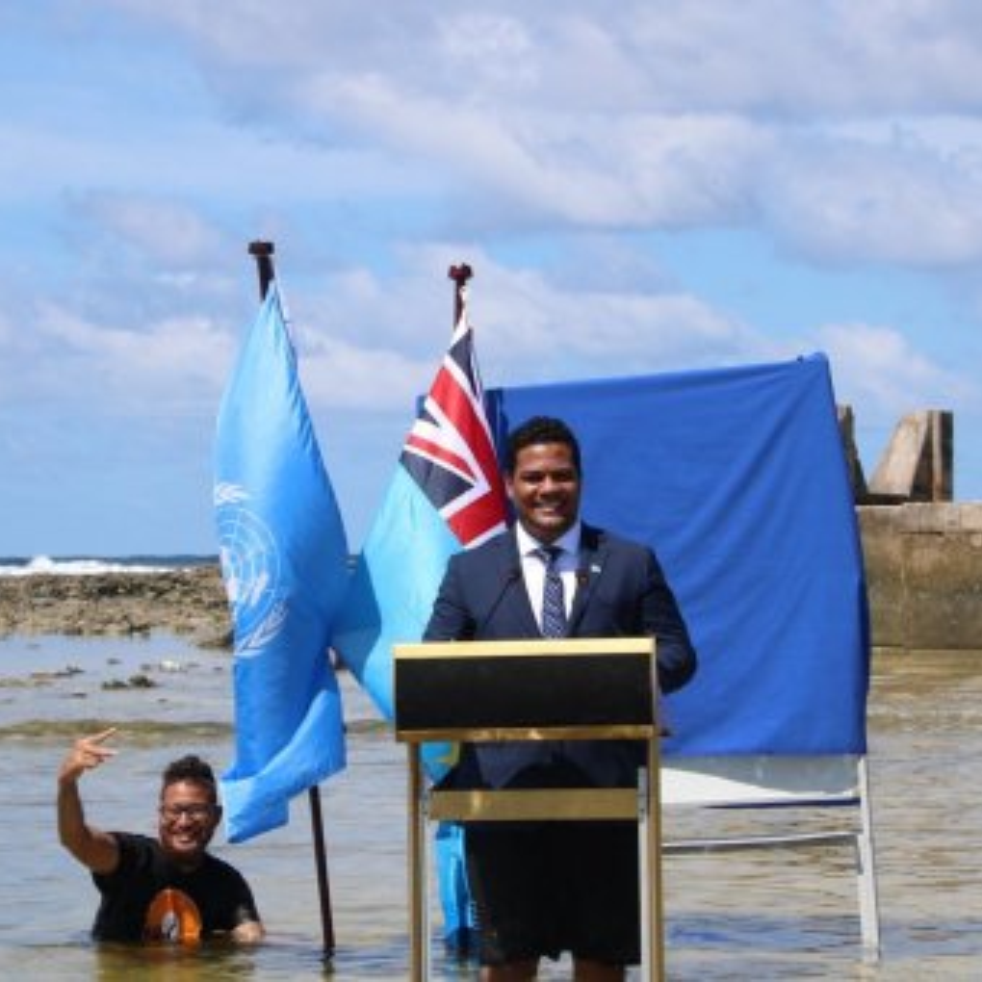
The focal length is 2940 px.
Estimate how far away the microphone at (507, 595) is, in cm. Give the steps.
Edge pixels: (514, 568), (514, 622)
Actual size parallel to the image plane: about 13.3 cm
Size in pixels = 622 - 568 = 54 px
Depth = focal length * actual size / size in pixels = 2940 * 13.3 / 54 = 724.1 cm
